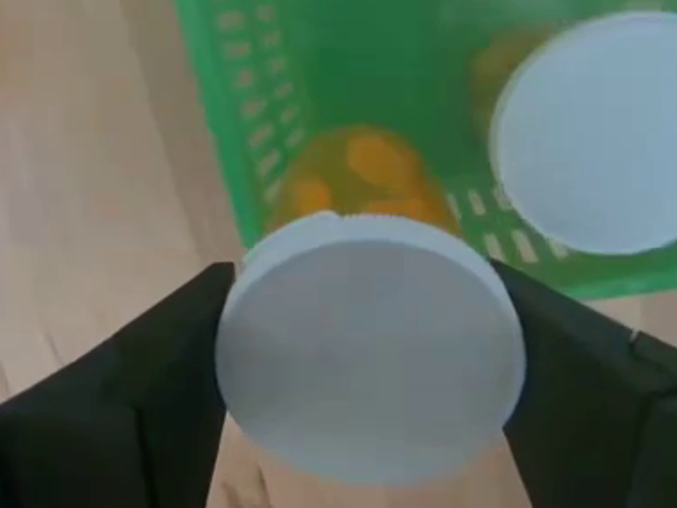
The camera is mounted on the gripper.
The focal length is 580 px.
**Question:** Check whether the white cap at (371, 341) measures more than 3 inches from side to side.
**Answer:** no

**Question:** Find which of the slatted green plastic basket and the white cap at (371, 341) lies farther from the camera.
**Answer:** the slatted green plastic basket

